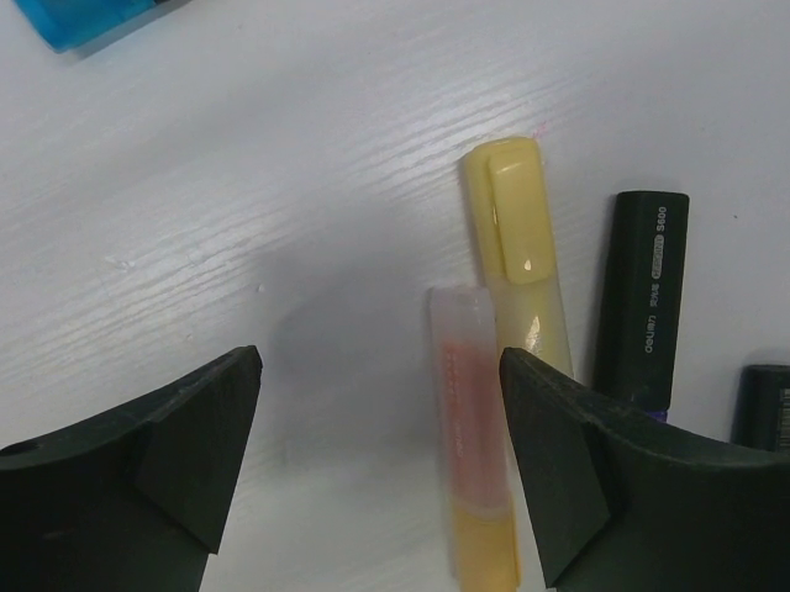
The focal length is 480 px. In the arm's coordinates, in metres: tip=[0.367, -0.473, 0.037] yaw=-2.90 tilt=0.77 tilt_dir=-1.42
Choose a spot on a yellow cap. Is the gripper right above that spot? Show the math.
Yellow cap: at (512, 216)
Going straight down, the gripper lands at: (377, 345)
Offset right in the picture ≈ 0.040 m
Offset up in the picture ≈ 0.043 m
Picture right, in the arm's axes = (cos(yaw), sin(yaw)) = (cos(-2.90), sin(-2.90)) = (-0.971, -0.239)
Picture up, in the arm's axes = (-sin(yaw), cos(yaw)) = (0.239, -0.971)
Move = offset right × picture right + offset up × picture up = 0.040 × (-0.971, -0.239) + 0.043 × (0.239, -0.971) = (-0.029, -0.051) m
Goal = tip + move = (0.367, -0.473) + (-0.029, -0.051) = (0.338, -0.524) m
Distance to move = √((-0.029)² + (-0.051)²) = 0.059 m
Lined up (within 0.02 m)? 0.059 ≥ 0.02, so no
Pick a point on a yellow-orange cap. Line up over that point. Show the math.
Yellow-orange cap: at (486, 551)
Going straight down, the gripper lands at: (377, 345)
Offset right in the picture ≈ 0.036 m
Offset up in the picture ≈ -0.071 m
Picture right, in the arm's axes = (cos(yaw), sin(yaw)) = (cos(-2.90), sin(-2.90)) = (-0.971, -0.239)
Picture up, in the arm's axes = (-sin(yaw), cos(yaw)) = (0.239, -0.971)
Move = offset right × picture right + offset up × picture up = 0.036 × (-0.971, -0.239) + (-0.071) × (0.239, -0.971) = (-0.052, 0.060) m
Goal = tip + move = (0.367, -0.473) + (-0.052, 0.060) = (0.315, -0.413) m
Distance to move = √((-0.052)² + 0.060²) = 0.079 m
Lined up already (within 0.02 m)? 0.079 ≥ 0.02, so no
